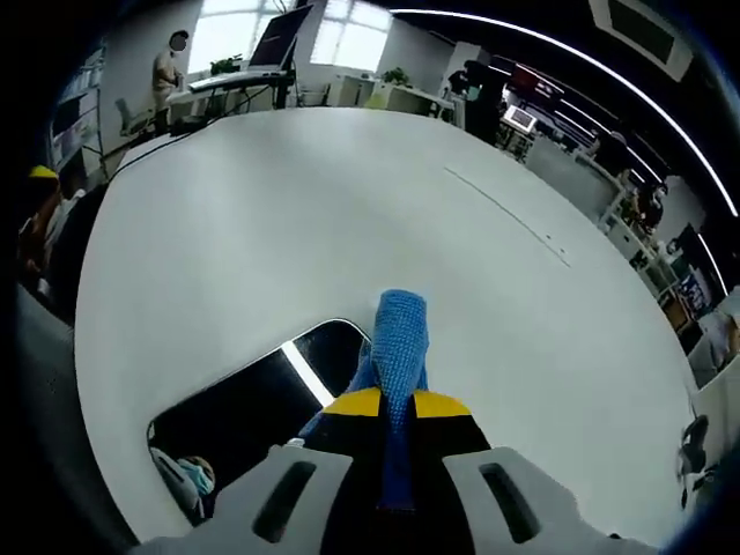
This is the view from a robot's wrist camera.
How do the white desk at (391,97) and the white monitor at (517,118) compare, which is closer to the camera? white monitor
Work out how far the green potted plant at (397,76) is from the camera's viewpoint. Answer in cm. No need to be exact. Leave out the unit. 311
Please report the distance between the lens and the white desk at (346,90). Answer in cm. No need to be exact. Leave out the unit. 358
